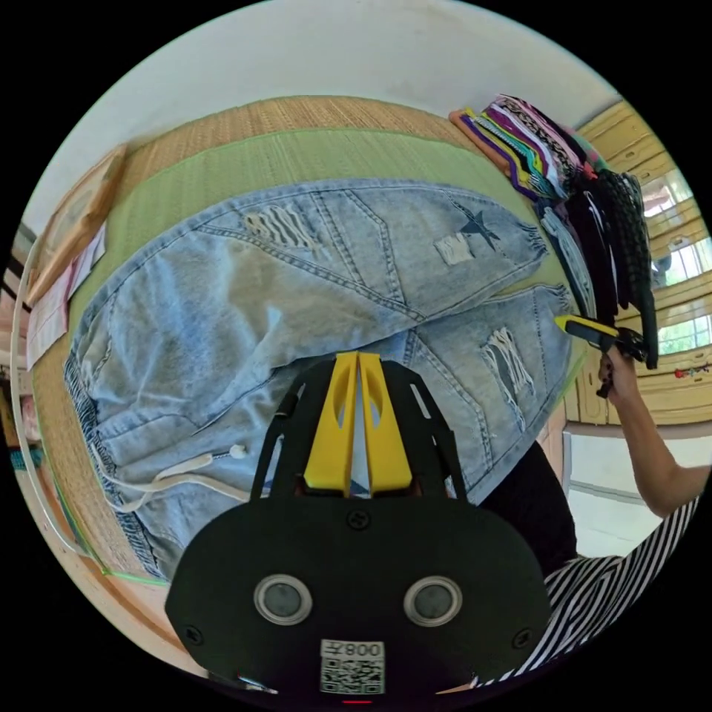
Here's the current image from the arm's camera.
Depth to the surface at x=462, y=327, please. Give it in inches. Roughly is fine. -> 10
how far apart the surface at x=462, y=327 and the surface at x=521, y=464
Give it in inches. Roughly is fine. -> 10
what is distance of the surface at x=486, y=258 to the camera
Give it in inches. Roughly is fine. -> 11
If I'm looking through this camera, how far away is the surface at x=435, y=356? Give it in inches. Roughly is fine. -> 9
